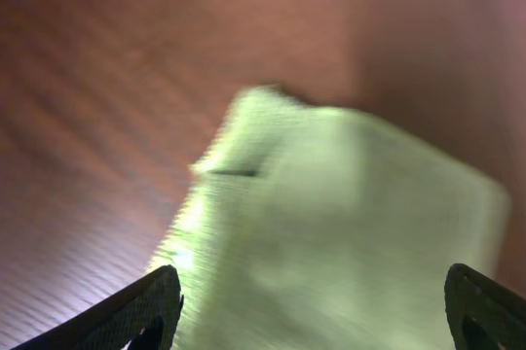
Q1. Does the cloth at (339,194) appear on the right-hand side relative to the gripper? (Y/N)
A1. Y

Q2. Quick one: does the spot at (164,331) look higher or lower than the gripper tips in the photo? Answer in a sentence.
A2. The spot at (164,331) is lower in the photo.

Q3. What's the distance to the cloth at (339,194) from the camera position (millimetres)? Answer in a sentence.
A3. Looking through the camera, the cloth at (339,194) is about 176 millimetres away.

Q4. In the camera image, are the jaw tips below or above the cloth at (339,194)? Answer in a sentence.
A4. In the camera image, the jaw tips are below the cloth at (339,194).

